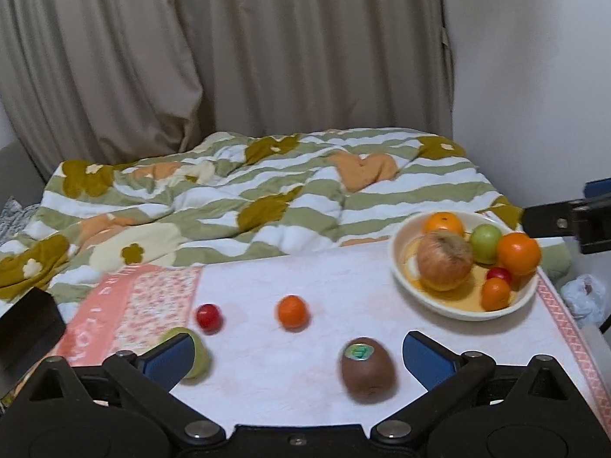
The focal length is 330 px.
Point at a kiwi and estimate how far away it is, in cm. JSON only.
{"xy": [368, 370], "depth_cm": 26.9}
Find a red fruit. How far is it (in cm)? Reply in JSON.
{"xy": [208, 317], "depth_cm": 36.2}
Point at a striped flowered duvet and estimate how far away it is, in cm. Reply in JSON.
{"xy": [221, 194], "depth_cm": 95.4}
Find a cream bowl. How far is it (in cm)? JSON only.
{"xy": [437, 306], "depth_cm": 31.3}
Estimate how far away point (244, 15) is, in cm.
106.7
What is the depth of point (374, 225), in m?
0.792
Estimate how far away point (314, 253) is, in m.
0.457
